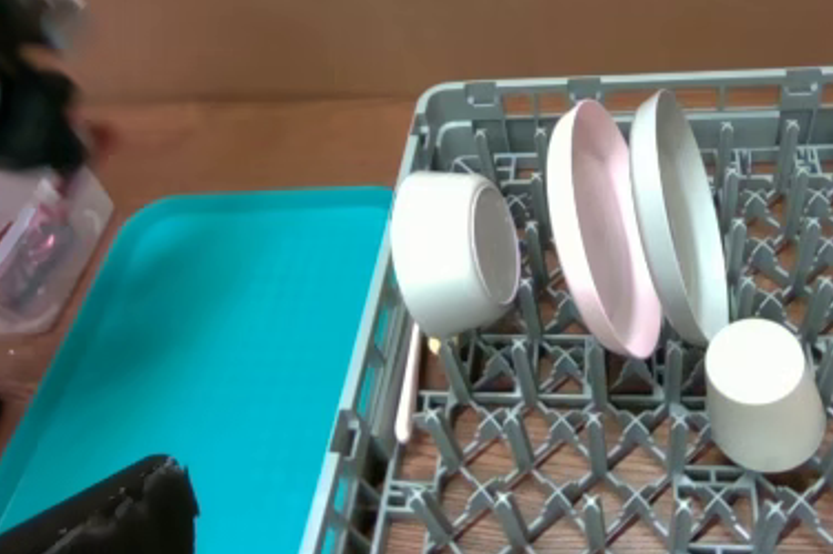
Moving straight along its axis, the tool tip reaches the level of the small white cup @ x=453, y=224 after 340 millimeters.
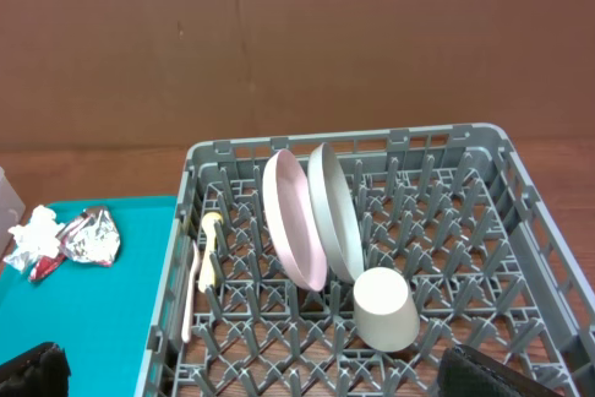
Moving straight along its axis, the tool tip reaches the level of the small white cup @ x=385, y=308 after 268 millimeters.
